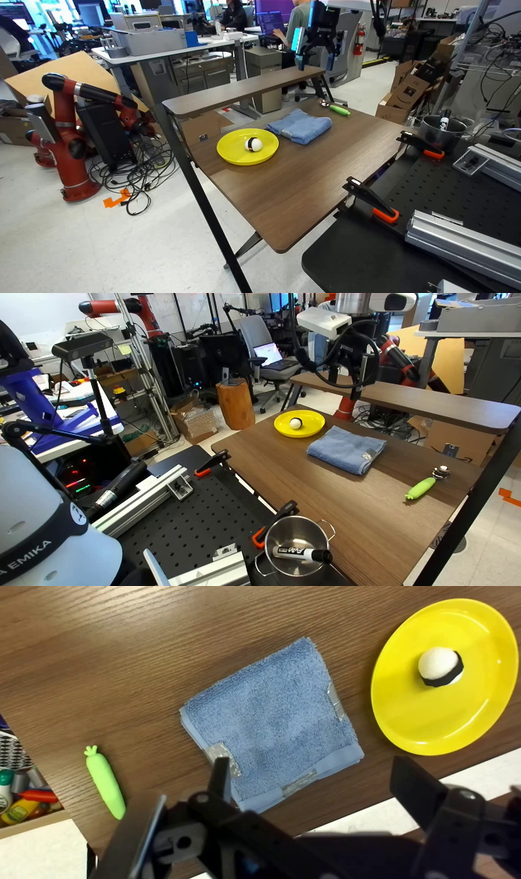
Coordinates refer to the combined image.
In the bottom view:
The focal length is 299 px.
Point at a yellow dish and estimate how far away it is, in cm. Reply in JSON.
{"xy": [407, 704], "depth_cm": 36.5}
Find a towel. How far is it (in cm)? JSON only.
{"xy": [272, 725], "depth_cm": 34.2}
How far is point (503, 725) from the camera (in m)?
0.40
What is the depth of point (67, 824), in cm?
110.8
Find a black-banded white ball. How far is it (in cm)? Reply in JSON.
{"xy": [439, 664], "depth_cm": 31.8}
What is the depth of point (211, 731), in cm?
34.2
